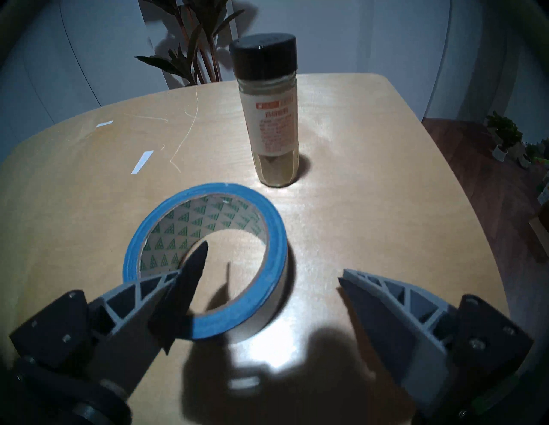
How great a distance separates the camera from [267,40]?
111mm

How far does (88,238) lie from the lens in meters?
0.19

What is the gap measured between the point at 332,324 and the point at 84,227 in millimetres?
260

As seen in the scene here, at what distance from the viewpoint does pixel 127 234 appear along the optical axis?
187 mm

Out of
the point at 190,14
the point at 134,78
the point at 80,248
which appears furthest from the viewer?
the point at 134,78

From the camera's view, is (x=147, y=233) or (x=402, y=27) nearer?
(x=147, y=233)

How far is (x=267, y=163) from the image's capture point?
175mm

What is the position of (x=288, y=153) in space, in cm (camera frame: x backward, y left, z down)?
(-16.8, -1.4, -4.8)

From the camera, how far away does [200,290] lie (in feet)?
0.49

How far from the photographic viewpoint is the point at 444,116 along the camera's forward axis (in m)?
1.51

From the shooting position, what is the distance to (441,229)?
0.15 m

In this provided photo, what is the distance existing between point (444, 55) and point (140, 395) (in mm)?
2086

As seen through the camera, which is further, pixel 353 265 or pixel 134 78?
pixel 134 78

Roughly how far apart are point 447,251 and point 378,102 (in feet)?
0.77

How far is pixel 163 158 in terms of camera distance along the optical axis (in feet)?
0.83

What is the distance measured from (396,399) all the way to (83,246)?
0.29m

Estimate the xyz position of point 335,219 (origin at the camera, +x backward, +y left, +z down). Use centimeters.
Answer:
(-17.3, -5.3, 0.6)

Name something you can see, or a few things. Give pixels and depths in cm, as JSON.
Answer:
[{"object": "blue tape roll", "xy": [252, 306], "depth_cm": 9.7}]
